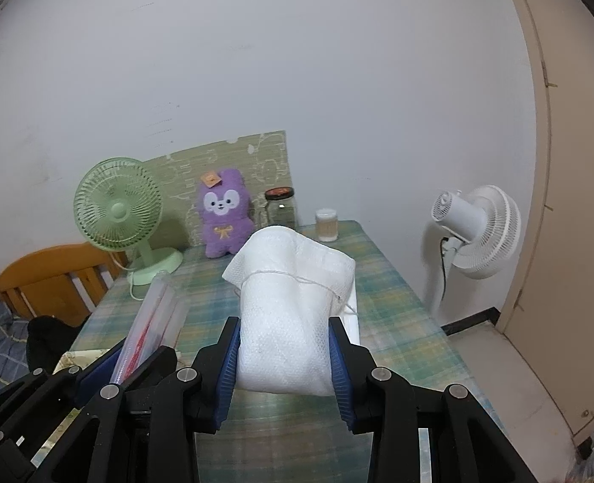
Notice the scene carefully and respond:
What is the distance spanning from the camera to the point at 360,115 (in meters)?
0.654

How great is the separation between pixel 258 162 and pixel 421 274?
2.313 ft

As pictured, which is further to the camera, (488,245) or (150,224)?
(488,245)

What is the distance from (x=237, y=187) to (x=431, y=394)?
25.17 inches

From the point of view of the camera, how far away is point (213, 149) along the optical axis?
64.2 centimetres

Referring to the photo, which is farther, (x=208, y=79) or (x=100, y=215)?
(x=208, y=79)

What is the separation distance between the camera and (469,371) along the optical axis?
270mm

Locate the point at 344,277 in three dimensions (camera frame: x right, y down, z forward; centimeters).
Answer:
(2.6, 2.0, 14.2)

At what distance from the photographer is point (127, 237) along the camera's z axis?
1.636 feet

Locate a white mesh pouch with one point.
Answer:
[289,319]

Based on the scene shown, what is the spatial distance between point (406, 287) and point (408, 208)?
1.367ft

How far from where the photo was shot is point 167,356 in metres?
0.119

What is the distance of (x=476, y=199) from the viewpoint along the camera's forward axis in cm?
66.5

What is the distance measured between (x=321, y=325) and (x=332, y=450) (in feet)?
0.721

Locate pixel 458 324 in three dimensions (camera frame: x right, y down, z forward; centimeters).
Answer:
(83.9, 40.7, 111.2)

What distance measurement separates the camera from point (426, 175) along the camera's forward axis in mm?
752

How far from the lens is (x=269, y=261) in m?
0.126

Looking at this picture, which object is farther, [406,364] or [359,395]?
[406,364]
